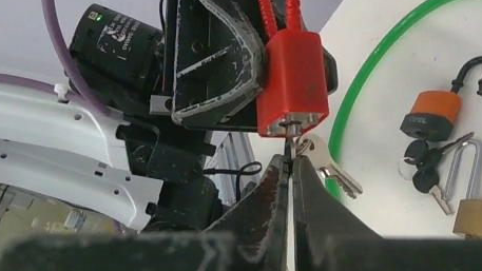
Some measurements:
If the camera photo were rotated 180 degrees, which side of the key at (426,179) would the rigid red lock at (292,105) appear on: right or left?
Right.
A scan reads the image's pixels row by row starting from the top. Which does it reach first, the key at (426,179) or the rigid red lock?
The rigid red lock.
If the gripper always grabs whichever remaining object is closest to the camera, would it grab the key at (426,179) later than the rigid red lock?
Yes.
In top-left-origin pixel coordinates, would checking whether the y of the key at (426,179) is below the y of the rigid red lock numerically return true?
No.
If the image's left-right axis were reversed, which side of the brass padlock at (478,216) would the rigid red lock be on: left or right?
Right.
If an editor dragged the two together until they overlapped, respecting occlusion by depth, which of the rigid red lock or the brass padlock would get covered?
The brass padlock.
